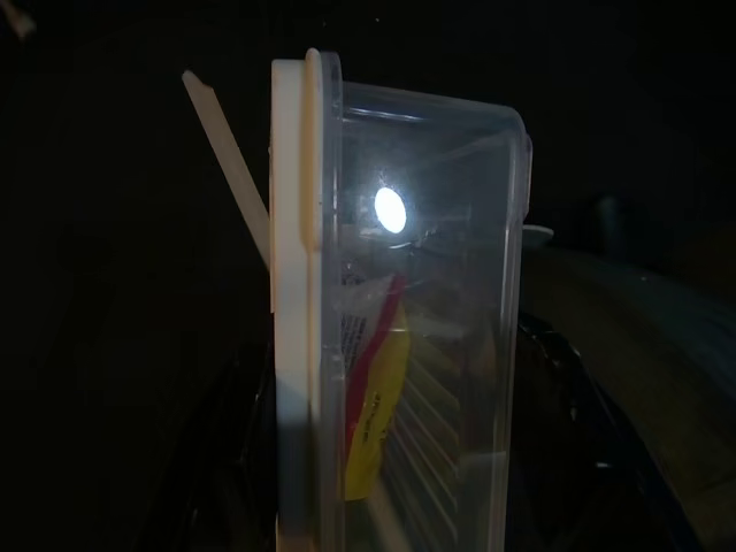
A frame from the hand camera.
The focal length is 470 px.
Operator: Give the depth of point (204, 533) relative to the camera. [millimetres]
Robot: 64mm.
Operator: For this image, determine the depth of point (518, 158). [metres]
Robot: 0.100m.
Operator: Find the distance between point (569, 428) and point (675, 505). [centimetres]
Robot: 1.7cm.
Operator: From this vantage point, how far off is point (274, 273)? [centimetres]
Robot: 8.2cm.
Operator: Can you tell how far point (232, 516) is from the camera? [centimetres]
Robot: 7.0cm.
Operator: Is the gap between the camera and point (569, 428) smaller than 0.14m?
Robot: Yes.
